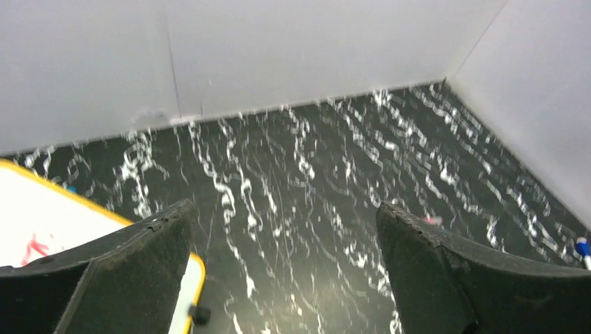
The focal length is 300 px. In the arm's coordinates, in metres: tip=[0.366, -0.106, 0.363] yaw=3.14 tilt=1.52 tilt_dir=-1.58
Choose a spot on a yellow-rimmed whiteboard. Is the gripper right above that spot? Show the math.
Yellow-rimmed whiteboard: pixel (48, 227)
Spot straight below the gripper: (246, 328)
Gap right in the picture ~ -0.200 m
Gap up in the picture ~ 0.050 m
Picture right, in the arm's axes = (cos(yaw), sin(yaw)) = (cos(3.14), sin(3.14)) = (-1.000, 0.002)
Picture up, in the arm's axes = (-sin(yaw), cos(yaw)) = (-0.002, -1.000)
Move = gap right * picture right + gap up * picture up = -0.200 * (-1.000, 0.002) + 0.050 * (-0.002, -1.000) = (0.200, -0.050) m
Goal = tip + move = (0.366, -0.106) + (0.200, -0.050) = (0.566, -0.156) m
Distance to move = sqrt(0.200**2 + (-0.050)**2) = 0.206 m
Lined up (within 0.02 m)? 0.206 >= 0.02, so no
